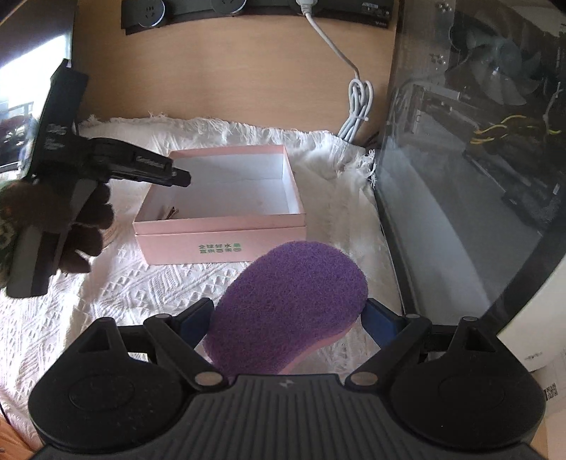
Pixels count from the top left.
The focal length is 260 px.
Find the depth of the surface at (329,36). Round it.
About 33cm
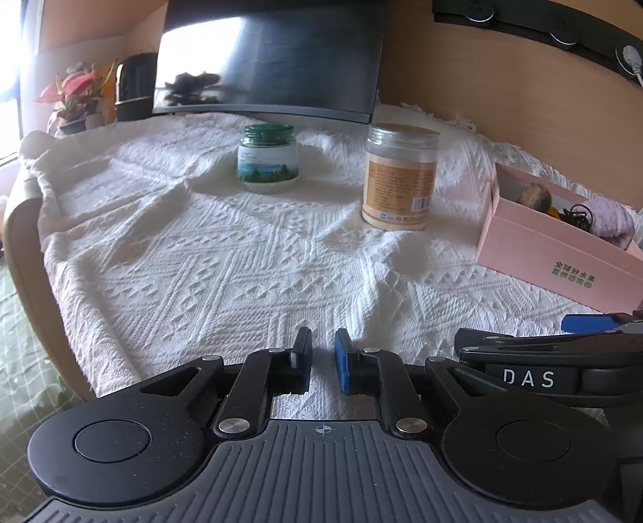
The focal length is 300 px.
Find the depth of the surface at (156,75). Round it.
About 72cm
